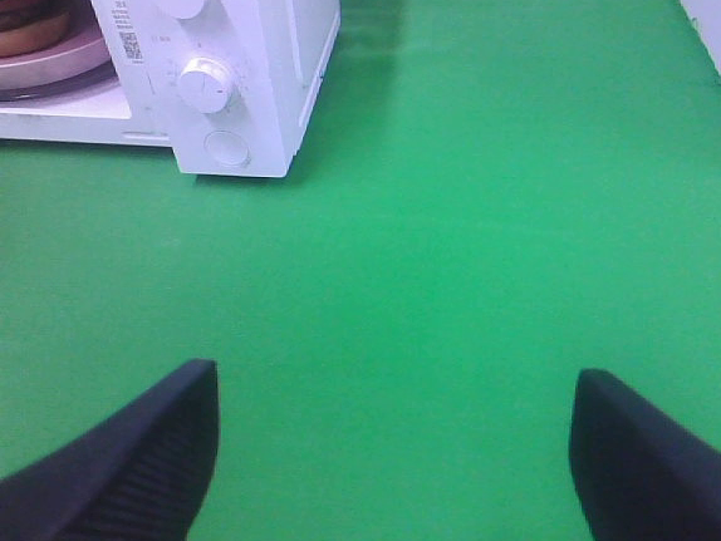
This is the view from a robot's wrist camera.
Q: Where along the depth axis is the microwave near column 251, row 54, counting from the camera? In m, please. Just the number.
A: 0.455
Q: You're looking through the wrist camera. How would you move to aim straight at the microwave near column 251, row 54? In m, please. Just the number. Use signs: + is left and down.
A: (0.101, -0.038)
